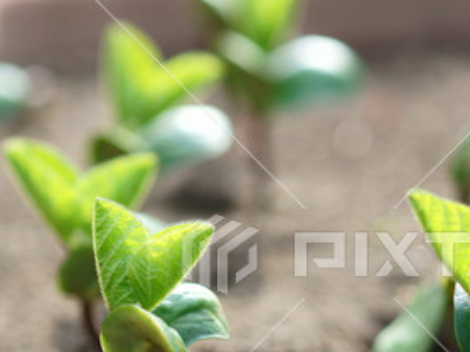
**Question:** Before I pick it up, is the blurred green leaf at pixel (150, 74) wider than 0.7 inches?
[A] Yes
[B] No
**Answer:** A

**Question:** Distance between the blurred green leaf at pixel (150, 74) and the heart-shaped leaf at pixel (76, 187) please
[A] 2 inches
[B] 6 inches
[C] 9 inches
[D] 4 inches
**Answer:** D

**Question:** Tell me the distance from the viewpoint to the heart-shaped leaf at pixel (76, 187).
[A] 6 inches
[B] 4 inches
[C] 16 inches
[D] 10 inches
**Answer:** C

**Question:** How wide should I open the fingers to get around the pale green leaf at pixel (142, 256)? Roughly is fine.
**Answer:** 1 inch

